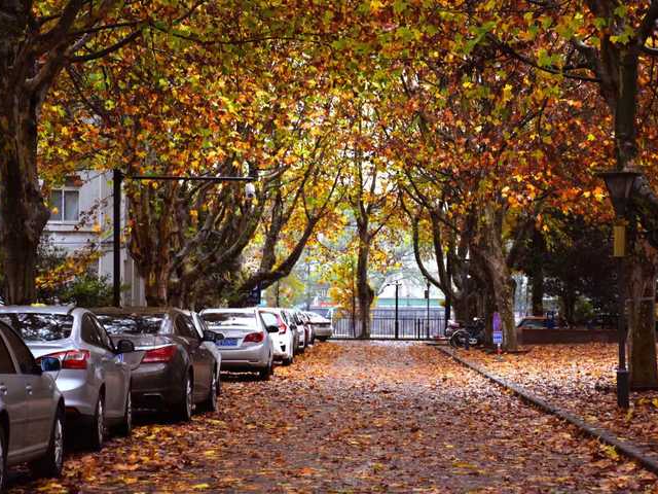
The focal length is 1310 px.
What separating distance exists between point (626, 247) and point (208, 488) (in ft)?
31.1

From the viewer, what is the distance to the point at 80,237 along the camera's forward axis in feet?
189

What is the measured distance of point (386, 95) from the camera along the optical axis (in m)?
37.7

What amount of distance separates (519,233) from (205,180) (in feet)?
44.0

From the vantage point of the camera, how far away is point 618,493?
36.0ft

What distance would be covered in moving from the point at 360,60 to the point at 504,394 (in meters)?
6.72

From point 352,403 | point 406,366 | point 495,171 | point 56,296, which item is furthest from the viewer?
point 56,296

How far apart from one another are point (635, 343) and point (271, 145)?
670 inches

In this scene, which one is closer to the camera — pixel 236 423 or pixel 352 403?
pixel 236 423

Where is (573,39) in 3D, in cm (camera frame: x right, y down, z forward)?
(361, -306, 1935)

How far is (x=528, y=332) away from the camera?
5219cm

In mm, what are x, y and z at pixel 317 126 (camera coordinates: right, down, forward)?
(-356, -3636, 39508)

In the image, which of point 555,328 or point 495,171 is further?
point 555,328

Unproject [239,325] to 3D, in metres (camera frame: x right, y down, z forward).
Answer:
(-2.02, 1.77, 29.54)

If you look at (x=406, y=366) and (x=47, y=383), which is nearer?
(x=47, y=383)

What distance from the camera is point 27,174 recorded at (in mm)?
20592

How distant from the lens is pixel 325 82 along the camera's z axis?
1256 inches

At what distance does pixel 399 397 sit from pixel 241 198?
16.4m

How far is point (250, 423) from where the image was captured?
1839 cm

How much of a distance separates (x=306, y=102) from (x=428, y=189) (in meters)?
19.0

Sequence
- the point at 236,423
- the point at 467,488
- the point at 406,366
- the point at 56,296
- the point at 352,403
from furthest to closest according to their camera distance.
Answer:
the point at 56,296, the point at 406,366, the point at 352,403, the point at 236,423, the point at 467,488

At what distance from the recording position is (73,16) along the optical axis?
17246mm

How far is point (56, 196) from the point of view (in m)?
57.2
